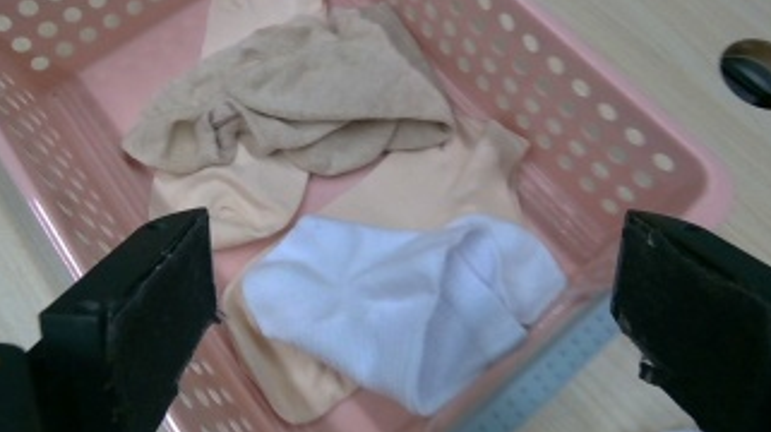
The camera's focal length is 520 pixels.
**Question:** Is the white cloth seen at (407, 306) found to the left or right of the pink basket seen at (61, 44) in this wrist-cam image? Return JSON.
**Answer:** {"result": "right"}

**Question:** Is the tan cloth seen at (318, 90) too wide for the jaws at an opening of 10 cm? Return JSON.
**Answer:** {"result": false}

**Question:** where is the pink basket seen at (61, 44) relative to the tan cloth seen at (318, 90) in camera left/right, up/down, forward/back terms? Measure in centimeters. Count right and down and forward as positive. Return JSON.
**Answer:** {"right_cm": -14.3, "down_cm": -2.9, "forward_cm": 1.4}

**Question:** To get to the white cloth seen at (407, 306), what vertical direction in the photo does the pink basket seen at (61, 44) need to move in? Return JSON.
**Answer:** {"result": "down"}

